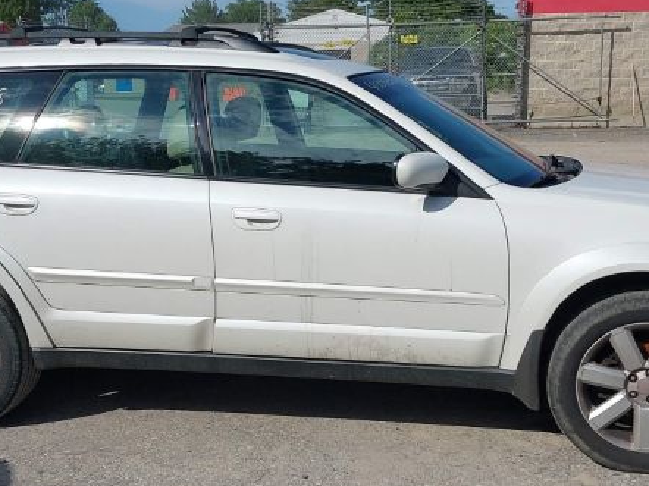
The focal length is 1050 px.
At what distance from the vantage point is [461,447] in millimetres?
4648

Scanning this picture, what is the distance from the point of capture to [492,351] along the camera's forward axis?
438 cm

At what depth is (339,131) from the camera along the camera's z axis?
459 cm

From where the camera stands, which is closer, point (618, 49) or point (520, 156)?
point (520, 156)

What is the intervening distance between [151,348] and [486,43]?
20.9 metres

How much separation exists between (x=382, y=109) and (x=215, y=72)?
0.79 meters

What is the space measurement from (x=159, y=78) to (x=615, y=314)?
2.26 m

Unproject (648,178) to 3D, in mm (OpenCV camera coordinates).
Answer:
(1520, -303, 4956)

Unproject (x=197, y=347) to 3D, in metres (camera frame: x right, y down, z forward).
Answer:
(-0.56, 0.46, 4.65)

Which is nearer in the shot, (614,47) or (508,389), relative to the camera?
(508,389)

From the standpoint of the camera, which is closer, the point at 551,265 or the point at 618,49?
the point at 551,265

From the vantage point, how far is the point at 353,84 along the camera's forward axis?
183 inches

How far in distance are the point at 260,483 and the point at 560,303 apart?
55.9 inches

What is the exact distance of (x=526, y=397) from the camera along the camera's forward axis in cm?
438

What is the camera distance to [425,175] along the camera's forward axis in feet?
14.0

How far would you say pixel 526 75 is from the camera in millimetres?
23880

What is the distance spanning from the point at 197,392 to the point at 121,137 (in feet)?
4.67

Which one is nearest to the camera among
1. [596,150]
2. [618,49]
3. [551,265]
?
[551,265]

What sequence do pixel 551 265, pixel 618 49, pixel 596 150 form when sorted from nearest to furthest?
pixel 551 265 → pixel 596 150 → pixel 618 49

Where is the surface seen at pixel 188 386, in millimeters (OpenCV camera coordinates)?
(-710, 752, 5494)

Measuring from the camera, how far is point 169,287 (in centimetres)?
459

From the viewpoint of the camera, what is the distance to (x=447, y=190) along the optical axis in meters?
4.40

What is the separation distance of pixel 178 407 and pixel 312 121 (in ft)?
5.26
